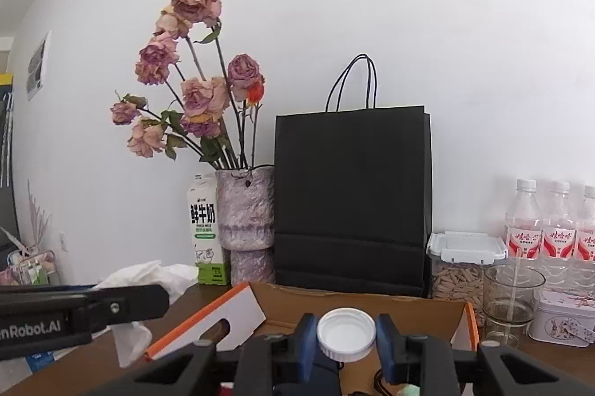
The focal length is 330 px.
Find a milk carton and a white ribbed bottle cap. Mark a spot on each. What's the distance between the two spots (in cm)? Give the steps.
Milk carton: pixel (206, 234), depth ≈ 63.7 cm
White ribbed bottle cap: pixel (347, 334), depth ≈ 11.9 cm
Gap in the image plane ≈ 29.4 cm
Depth gap = 63.7 − 11.9 = 51.8 cm
Distance = √(gap in the image plane² + depth gap²) = √(29.4² + 51.8²) = 59.6 cm
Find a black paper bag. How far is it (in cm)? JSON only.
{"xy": [352, 198], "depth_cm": 49.5}
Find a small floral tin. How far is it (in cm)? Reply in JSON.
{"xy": [565, 318], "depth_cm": 39.0}
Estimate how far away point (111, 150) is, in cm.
86.0
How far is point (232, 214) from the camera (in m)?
0.563
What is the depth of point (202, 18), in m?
0.330
